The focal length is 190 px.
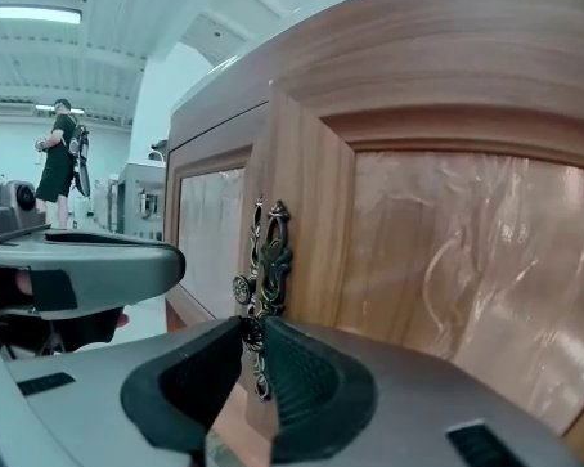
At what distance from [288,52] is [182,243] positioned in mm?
292

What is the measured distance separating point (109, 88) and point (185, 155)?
209.12 inches

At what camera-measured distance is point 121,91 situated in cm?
265.9

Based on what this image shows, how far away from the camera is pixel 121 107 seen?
322.1 cm

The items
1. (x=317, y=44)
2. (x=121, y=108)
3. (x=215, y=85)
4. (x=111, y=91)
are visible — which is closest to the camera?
(x=317, y=44)

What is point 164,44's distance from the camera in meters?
1.59

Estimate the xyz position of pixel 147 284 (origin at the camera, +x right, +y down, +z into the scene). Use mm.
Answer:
(-82, 32, 92)

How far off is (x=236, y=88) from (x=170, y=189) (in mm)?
224

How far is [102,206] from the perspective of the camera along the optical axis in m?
2.02

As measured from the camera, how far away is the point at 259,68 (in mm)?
144

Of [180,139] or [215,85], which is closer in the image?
[215,85]

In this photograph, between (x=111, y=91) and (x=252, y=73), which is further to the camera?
(x=111, y=91)

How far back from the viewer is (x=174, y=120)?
0.28 metres

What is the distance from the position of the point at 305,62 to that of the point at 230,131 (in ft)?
0.33

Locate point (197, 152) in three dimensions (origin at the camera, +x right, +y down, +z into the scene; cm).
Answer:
(-12.6, -11.0, 22.7)

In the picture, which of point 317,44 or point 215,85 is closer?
point 317,44

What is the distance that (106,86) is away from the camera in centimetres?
230.7

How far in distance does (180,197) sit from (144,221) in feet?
2.85

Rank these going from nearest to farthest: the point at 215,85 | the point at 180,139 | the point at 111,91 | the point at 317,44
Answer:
the point at 317,44 < the point at 215,85 < the point at 180,139 < the point at 111,91

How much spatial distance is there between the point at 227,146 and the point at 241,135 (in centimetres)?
2.6

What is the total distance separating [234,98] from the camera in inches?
6.68

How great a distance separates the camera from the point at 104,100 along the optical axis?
2754mm

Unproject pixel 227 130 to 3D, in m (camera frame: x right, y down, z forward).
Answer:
(-0.067, -0.112, 0.184)
